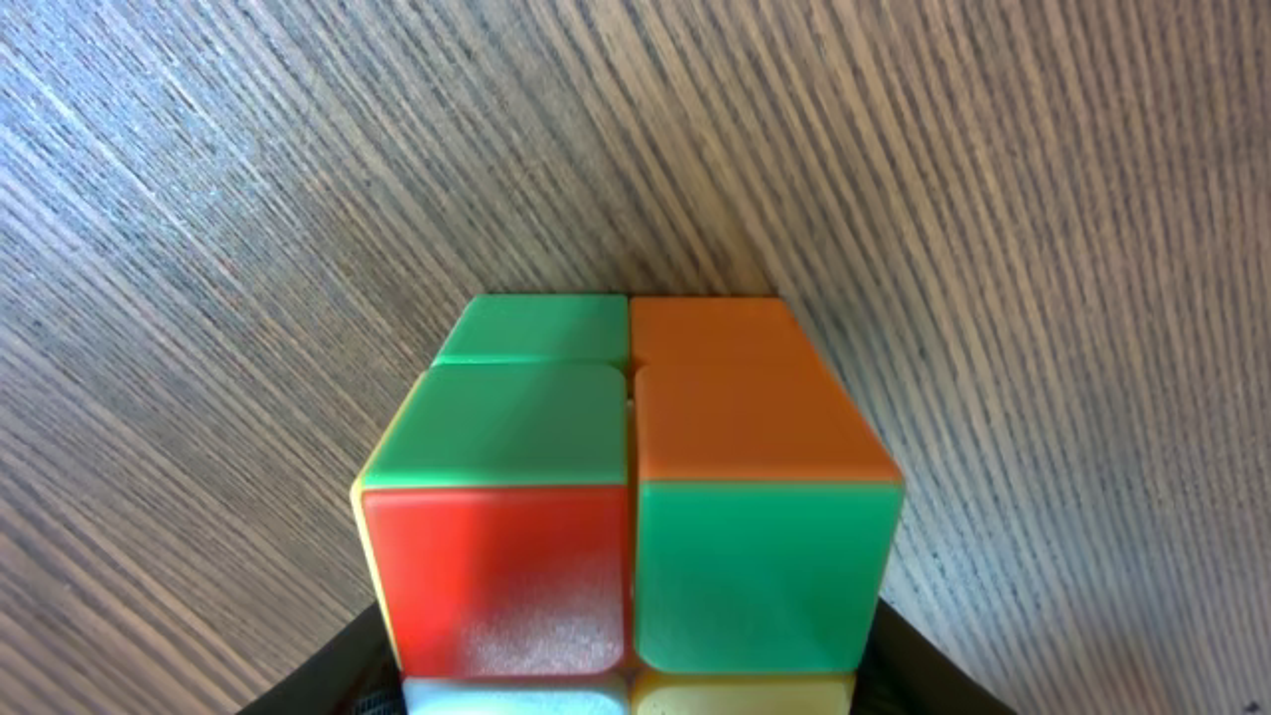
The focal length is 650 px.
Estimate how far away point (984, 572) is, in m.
0.13
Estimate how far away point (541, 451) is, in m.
0.06
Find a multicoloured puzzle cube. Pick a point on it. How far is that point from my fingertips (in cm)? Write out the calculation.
Where the fingertips would meet: at (630, 587), depth ≈ 9.5 cm
Multicoloured puzzle cube: at (610, 414), depth ≈ 6.7 cm
Ahead = object depth - fingertip depth = 6.7 - 9.5 = -2.8 cm
Right of the fingertips ≈ -0.2 cm
Down from the fingertips ≈ -2.8 cm
Distance = √(ahead² + right² + down²) = √((-2.8)² + (-0.2)² + (-2.8)²) = 4.0 cm
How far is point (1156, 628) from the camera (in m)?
0.14
